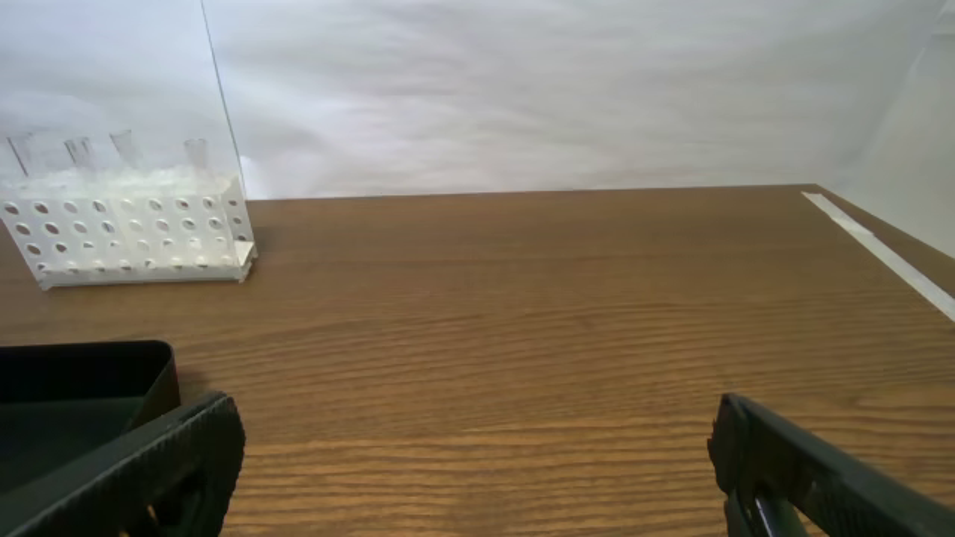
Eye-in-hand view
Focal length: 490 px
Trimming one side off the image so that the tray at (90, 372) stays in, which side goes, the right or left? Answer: right
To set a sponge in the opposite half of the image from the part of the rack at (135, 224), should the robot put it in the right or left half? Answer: right
